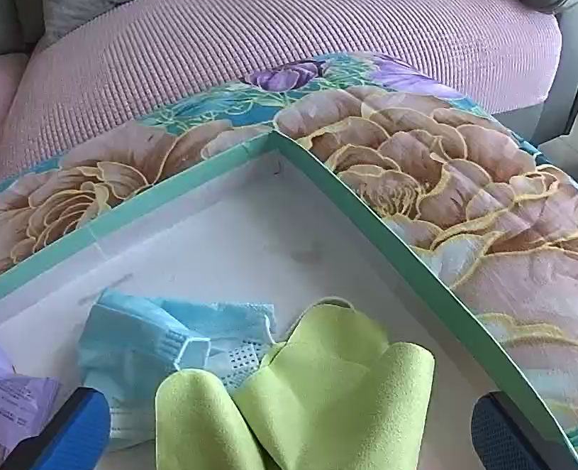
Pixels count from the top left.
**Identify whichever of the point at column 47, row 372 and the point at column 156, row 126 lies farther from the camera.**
The point at column 156, row 126 is further.

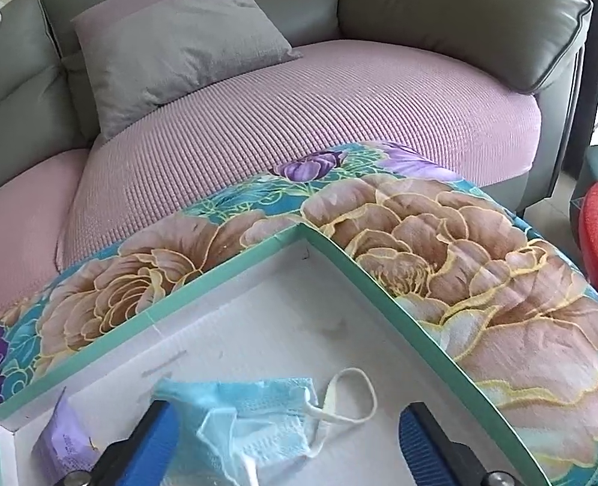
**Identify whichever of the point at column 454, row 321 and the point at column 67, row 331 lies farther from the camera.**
The point at column 67, row 331 is further.

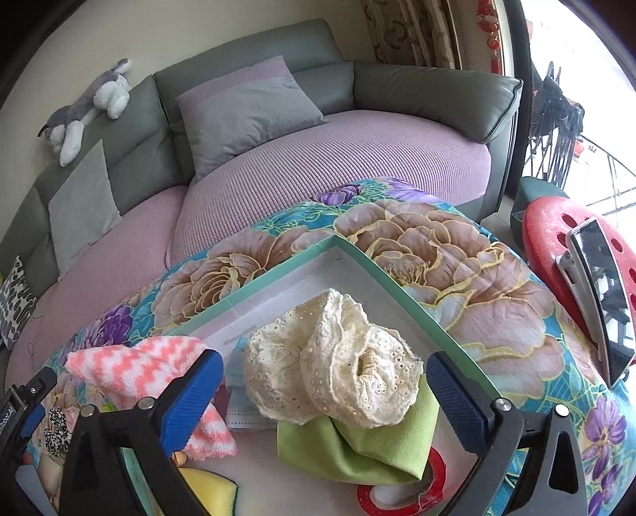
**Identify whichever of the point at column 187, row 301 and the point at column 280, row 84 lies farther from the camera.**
The point at column 280, row 84 is further.

